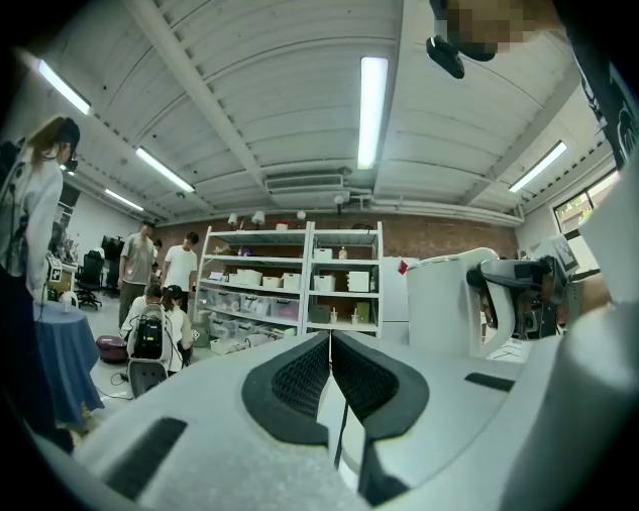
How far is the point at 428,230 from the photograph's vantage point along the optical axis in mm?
2474

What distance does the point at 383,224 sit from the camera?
8.713 feet

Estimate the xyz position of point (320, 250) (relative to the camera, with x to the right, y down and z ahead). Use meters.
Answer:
(0.014, -0.062, 2.049)

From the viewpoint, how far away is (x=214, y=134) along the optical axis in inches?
60.44

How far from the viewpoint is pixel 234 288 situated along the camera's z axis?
7.669 feet

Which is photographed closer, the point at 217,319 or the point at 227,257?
the point at 217,319

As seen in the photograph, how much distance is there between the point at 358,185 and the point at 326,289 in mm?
1877

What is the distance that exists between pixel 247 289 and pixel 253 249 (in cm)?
87.0

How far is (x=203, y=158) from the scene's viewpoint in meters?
1.908

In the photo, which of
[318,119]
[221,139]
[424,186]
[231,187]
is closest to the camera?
[318,119]

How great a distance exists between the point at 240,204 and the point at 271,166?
163.6 centimetres

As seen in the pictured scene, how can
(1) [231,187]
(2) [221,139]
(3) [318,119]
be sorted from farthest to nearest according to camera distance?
(1) [231,187] → (2) [221,139] → (3) [318,119]

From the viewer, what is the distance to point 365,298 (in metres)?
2.219

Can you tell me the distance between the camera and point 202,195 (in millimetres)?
2922

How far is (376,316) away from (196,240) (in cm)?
276.9

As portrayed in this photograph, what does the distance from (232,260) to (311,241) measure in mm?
1382

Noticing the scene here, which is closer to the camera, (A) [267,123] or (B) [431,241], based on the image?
(A) [267,123]

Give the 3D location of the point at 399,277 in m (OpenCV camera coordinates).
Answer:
(1.037, 0.284, 1.837)

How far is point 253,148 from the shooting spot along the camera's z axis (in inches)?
73.25

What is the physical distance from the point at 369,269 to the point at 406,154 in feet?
5.723

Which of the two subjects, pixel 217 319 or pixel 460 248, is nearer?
pixel 217 319

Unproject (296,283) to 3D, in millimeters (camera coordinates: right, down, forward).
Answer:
(-310, 371, 2003)

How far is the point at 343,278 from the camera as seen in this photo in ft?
7.861
